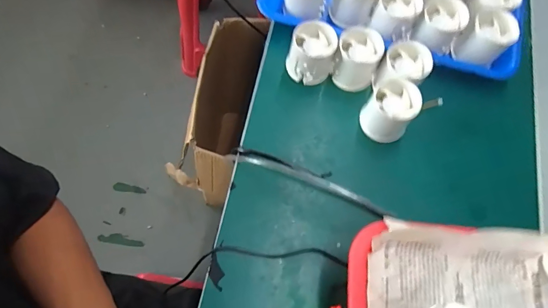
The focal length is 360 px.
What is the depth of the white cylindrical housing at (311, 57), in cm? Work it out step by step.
Edge pixels: (311, 20), (311, 86)
Real size ~ 8.1 cm
Size in pixels = 86 - 20 = 66 px
Depth = focal length * real size / size in pixels = 360 * 8.1 / 66 = 44.2 cm
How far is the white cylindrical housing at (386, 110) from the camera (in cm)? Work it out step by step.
Edge pixels: (410, 81), (368, 138)
Real size ~ 8.3 cm
Size in pixels = sqrt((410 - 368)**2 + (138 - 81)**2) = 71 px
Depth = focal length * real size / size in pixels = 360 * 8.3 / 71 = 42.1 cm
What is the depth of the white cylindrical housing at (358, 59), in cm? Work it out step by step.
Edge pixels: (365, 27), (352, 92)
Real size ~ 8.3 cm
Size in pixels = sqrt((365 - 352)**2 + (92 - 27)**2) = 66 px
Depth = focal length * real size / size in pixels = 360 * 8.3 / 66 = 45.3 cm
